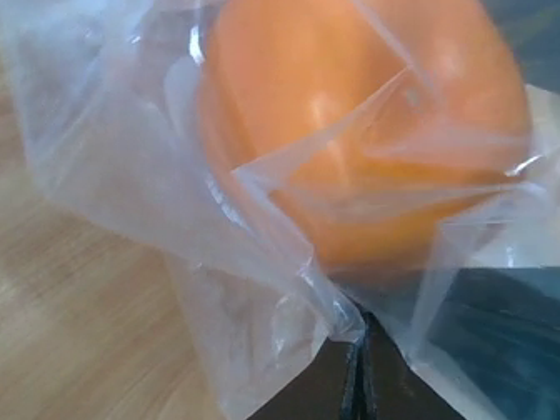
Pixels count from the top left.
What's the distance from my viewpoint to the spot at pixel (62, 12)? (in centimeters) around 16.2 cm
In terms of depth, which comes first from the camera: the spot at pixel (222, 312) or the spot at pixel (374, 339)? the spot at pixel (374, 339)
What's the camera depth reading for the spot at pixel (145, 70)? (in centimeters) around 16.9 cm
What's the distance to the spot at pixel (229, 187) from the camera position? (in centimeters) around 17.5 cm
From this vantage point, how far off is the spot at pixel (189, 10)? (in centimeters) around 17.3 cm
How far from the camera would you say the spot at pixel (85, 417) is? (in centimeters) around 15.8 cm
